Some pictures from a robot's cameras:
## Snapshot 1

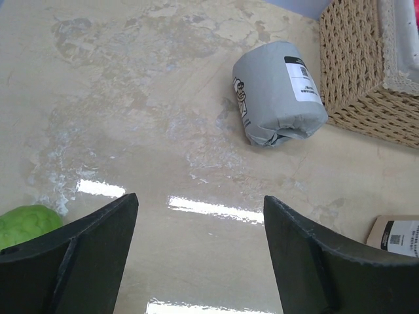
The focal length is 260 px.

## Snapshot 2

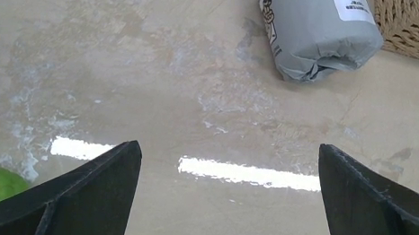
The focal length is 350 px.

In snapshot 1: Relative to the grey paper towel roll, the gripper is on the left.
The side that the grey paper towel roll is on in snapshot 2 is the right.
